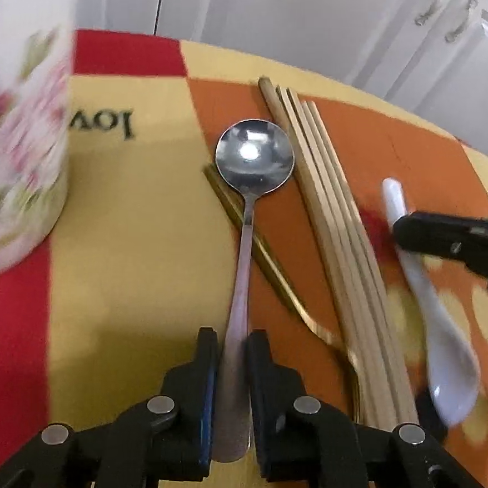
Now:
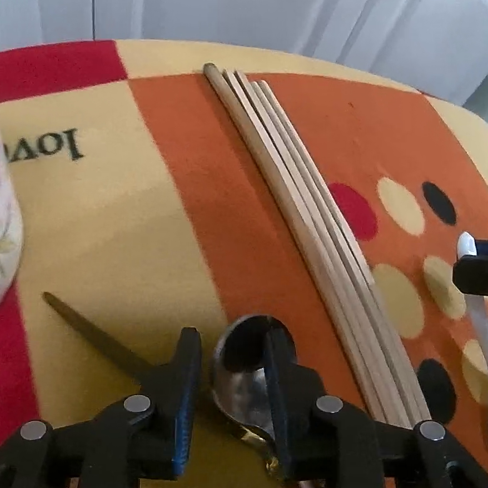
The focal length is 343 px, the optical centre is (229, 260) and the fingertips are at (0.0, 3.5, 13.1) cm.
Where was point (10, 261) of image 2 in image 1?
[50, 216]
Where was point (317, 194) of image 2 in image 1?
[347, 213]
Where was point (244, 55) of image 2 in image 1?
[298, 76]
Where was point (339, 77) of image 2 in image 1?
[383, 112]
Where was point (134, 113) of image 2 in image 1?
[189, 109]
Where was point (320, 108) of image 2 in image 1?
[361, 138]
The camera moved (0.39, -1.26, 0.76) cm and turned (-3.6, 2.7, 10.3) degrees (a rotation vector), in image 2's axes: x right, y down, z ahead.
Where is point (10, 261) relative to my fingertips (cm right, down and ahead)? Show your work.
In image 1: (50, 216)
Lens distortion: large, but it has little effect on this depth
Corrected for the turn = (50, 216) rotated by (3.6, -2.7, -10.3) degrees = (20, 228)
Parallax in y = 228 − 261 = -33 px
Pixels from centre = 228 − 260 = -32 px
Depth = (focal length × move down − pixels from centre × move ahead) ÷ parallax = (343 × (-1.26) − (-32) × 0.76) ÷ (-33) = (-432.18 − (-24.32)) ÷ (-33) = -407.86 ÷ (-33) = 12.4 cm
Right of the camera ≈ -9.3 cm
Down from the camera ≈ 0.1 cm
From the fingertips = (right, down, depth) − fingertips = (-9.3, 0.1, 12.4) − (0.0, 3.5, 13.1) = (-9.3, -3.4, -0.7) cm
Would the fingertips close on that exact spot? no
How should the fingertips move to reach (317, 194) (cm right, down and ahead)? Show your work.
In image 1: (347, 213)
Lens distortion: too large to triangulate
Estimated depth ≈ 16.9 cm
Right of the camera ≈ 4.5 cm
Down from the camera ≈ -3.3 cm
From the fingertips = (right, down, depth) − fingertips = (4.5, -3.3, 16.9) − (0.0, 3.5, 13.1) = (4.5, -6.8, 3.8) cm
Would the fingertips close on that exact spot? no
